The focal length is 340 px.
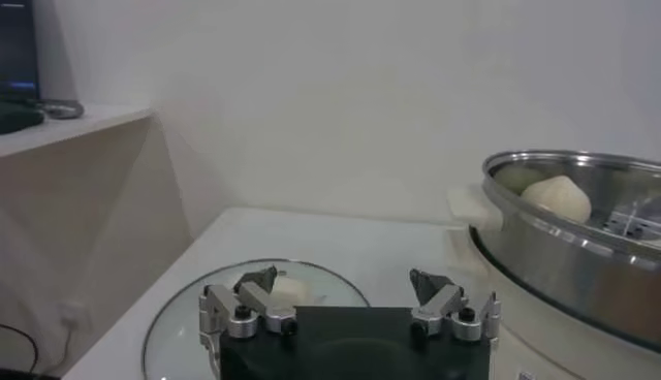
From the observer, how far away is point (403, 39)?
2.007 feet

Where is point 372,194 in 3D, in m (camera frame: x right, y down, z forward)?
(0.085, 0.006, 0.719)

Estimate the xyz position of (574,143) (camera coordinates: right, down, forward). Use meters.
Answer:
(0.455, -0.091, 0.630)

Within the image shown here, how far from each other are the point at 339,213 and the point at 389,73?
11.87 inches

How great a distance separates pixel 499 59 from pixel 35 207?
112.5 cm

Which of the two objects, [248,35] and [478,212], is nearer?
[478,212]

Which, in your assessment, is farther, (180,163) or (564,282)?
(180,163)

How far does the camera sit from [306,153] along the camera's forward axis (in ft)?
2.327

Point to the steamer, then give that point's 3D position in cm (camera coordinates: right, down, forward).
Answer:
(578, 236), at (18.2, 3.3, 24.8)

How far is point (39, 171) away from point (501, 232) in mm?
1015

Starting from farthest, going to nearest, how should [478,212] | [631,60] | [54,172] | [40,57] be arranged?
1. [54,172]
2. [40,57]
3. [631,60]
4. [478,212]

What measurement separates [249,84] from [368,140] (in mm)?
263

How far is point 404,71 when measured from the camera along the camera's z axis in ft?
2.066

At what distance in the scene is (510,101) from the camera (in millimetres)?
622

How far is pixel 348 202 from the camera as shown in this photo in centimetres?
73.2

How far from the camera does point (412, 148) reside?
67.5cm

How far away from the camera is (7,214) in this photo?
885 millimetres

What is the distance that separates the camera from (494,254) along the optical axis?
33.0cm
